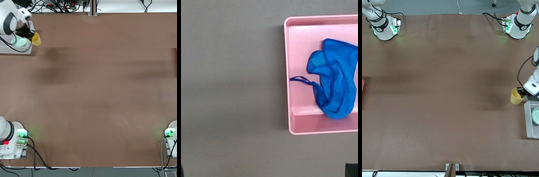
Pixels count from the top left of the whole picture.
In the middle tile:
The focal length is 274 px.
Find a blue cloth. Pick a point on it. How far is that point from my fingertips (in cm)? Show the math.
Where the fingertips would meet: pixel (264, 169), depth ≈ 16.4 cm
Blue cloth: pixel (337, 80), depth ≈ 62.5 cm
Ahead = object depth − fingertip depth = 62.5 − 16.4 = 46.1 cm
Right of the fingertips ≈ 13.5 cm
Down from the fingertips ≈ -3.6 cm
Straight-line distance = √(ahead² + right² + down²) = √(46.1² + 13.5² + (-3.6)²) = 48.2 cm
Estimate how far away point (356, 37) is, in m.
0.643
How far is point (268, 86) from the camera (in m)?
0.654
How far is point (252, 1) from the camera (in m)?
0.627
